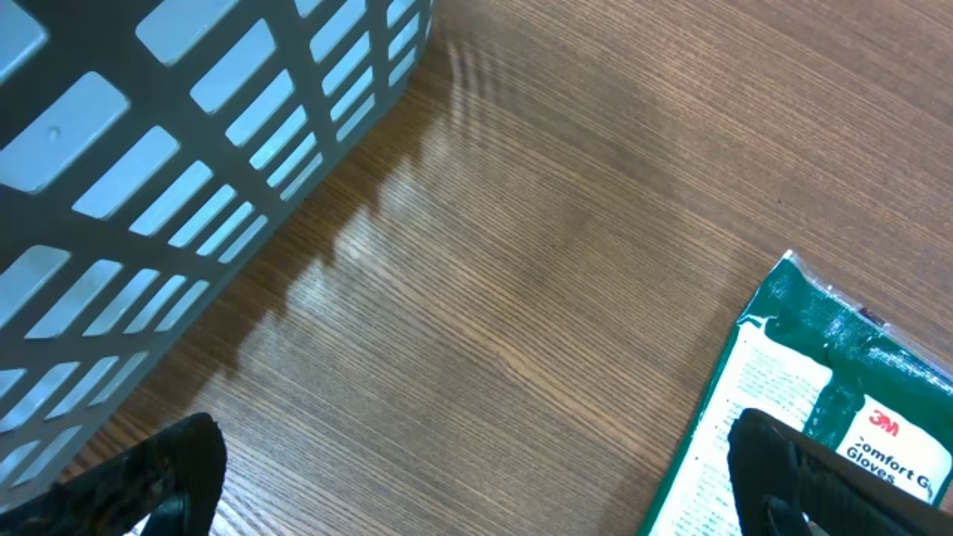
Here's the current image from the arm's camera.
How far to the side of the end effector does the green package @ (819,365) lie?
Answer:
18.3 centimetres to the right
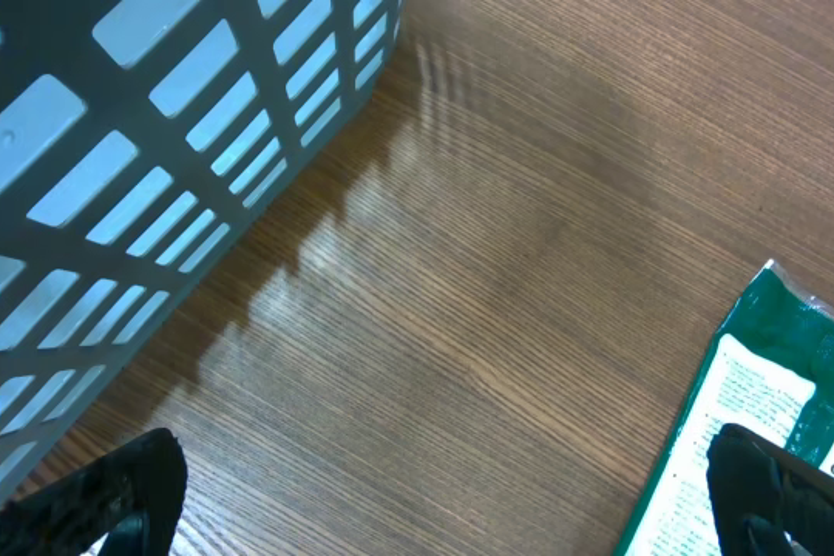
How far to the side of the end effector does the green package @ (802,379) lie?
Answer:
18.3 centimetres to the right
